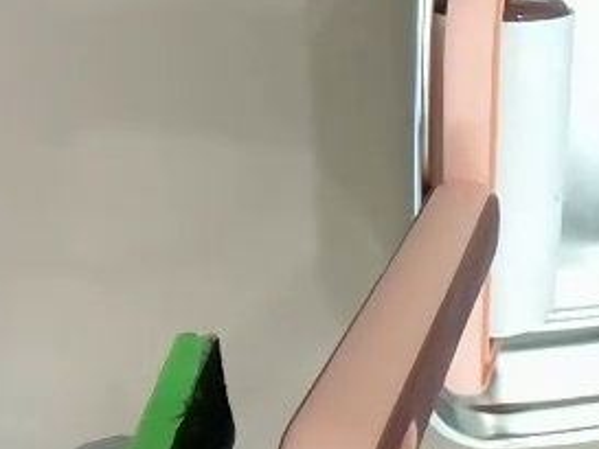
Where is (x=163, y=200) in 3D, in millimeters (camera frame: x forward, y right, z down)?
(271, -47, -8)

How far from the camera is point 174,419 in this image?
117mm

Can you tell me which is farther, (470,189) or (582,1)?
(582,1)

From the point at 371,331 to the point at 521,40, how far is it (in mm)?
95

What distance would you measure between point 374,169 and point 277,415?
0.360 ft

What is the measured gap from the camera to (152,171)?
10.49 inches

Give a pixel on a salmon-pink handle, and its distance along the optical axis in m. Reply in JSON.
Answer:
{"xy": [398, 401], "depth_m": 0.134}

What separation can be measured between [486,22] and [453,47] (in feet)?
0.033

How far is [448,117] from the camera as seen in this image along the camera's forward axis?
7.71 inches

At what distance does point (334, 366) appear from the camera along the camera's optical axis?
0.463ft

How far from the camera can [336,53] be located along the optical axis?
0.248 metres

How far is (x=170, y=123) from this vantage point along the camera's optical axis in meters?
0.259

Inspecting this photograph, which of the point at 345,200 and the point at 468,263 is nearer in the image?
the point at 468,263

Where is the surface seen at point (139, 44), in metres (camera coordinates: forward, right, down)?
(0.248, -0.052, -0.056)

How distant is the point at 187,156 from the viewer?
0.264 meters

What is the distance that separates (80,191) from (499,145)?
14.4 centimetres

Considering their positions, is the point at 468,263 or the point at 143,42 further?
the point at 143,42

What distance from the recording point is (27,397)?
30.9 cm
